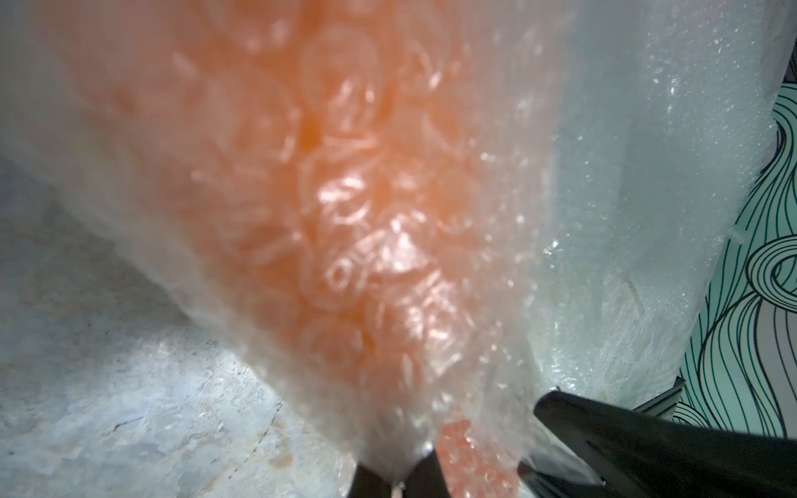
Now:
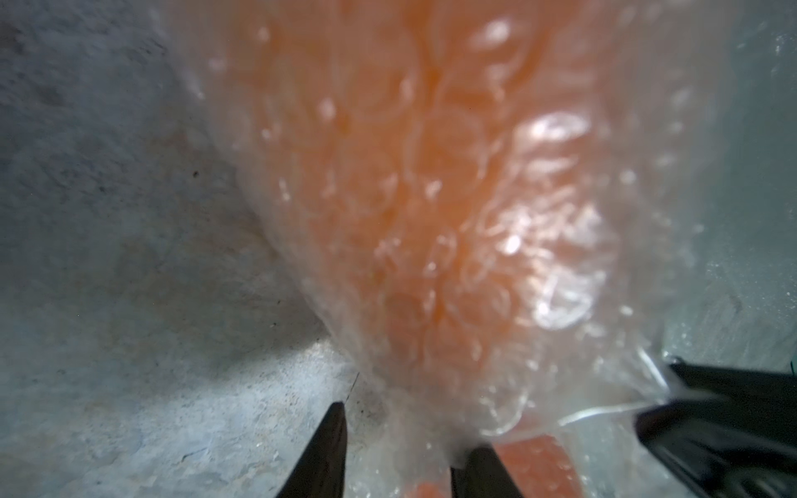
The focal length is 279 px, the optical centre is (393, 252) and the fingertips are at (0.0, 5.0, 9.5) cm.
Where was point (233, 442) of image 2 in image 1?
[174, 411]
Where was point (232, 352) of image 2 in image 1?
[176, 317]
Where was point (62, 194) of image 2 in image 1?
out of view
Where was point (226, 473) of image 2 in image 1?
[164, 444]
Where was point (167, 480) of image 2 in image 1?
[95, 451]
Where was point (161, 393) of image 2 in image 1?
[92, 356]
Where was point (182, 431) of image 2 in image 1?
[115, 399]
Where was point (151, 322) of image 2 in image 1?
[85, 278]
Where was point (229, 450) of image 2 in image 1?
[169, 419]
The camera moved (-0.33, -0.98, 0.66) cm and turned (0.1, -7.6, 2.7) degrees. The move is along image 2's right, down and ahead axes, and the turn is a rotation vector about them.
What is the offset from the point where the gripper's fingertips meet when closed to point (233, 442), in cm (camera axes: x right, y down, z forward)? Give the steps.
In image 1: (174, 411)
Lens distortion: small, but non-square pixels can throw off triangulation
Depth by eye ≈ 11.5 cm
Right of the camera ≈ -6.6 cm
Down from the camera ≈ 7.3 cm
From the fingertips = (right, down, depth) - fingertips = (-6.6, 7.3, 11.5) - (0.0, 5.0, 9.5) = (-6.6, 2.3, 2.0) cm
Would the fingertips close on that exact spot? no
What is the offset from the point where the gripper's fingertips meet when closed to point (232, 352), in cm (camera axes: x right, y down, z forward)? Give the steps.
In image 1: (176, 317)
Lens distortion: small, but non-square pixels can throw off triangulation
Depth by eye ≈ 10.7 cm
Right of the camera ≈ -6.2 cm
Down from the camera ≈ 3.6 cm
From the fingertips = (right, down, depth) - fingertips = (-6.2, 3.6, 10.7) - (0.0, 5.0, 9.5) = (-6.2, -1.4, 1.2) cm
Would the fingertips close on that exact spot? no
